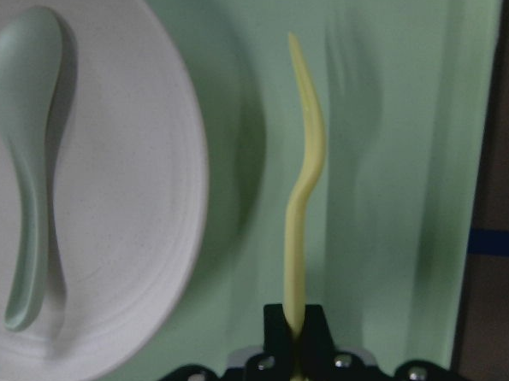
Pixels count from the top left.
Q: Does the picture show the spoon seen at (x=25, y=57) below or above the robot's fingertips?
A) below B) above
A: B)
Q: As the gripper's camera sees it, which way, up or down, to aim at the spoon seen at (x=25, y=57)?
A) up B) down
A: A)
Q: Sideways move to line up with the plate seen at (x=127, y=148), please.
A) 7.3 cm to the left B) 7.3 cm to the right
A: A)
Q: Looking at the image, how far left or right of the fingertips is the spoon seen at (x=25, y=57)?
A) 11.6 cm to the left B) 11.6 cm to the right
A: A)
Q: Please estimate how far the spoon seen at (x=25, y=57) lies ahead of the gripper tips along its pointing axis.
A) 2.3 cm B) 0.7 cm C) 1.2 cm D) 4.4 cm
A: A)
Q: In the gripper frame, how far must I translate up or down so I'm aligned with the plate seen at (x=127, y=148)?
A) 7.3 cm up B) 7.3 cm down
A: A)
